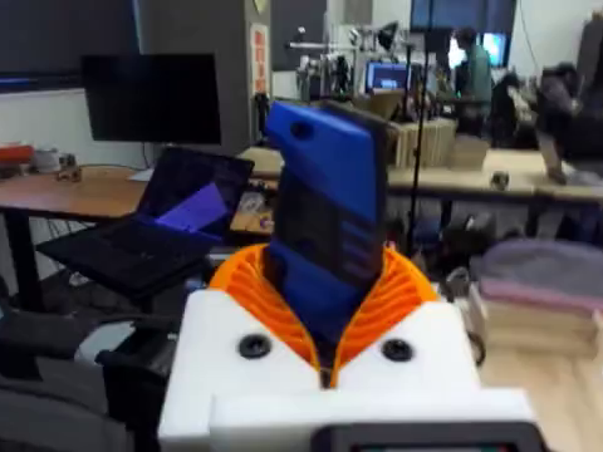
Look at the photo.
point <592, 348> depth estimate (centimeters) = 74.0
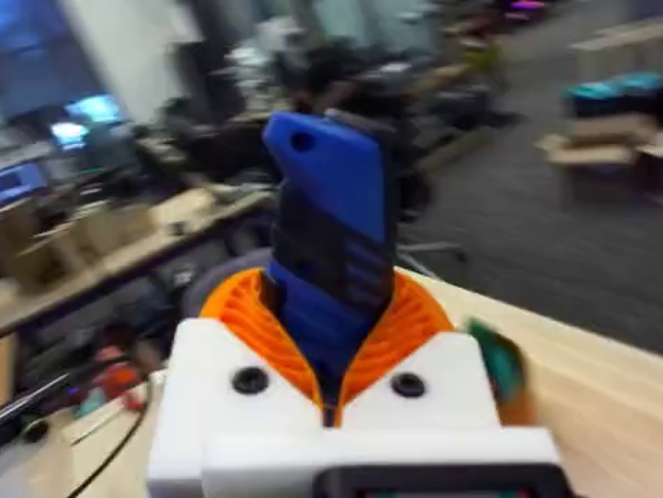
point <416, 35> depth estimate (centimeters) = 518.4
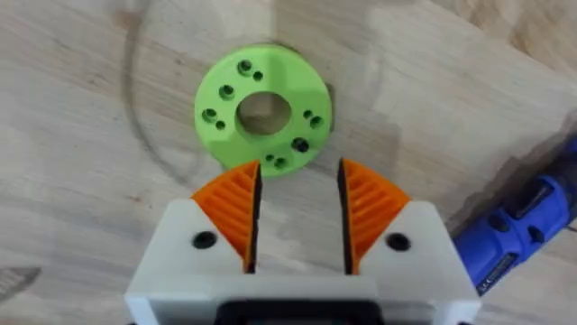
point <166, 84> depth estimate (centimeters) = 21.5
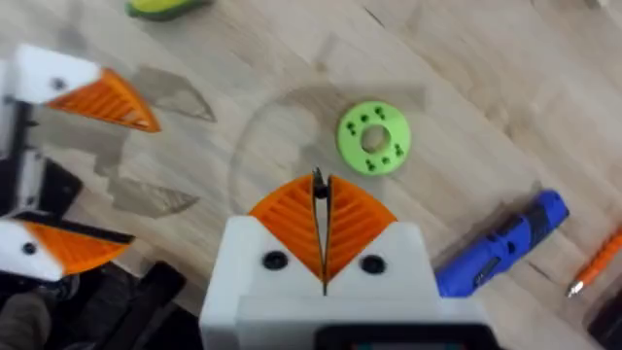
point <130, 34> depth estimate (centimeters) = 40.8
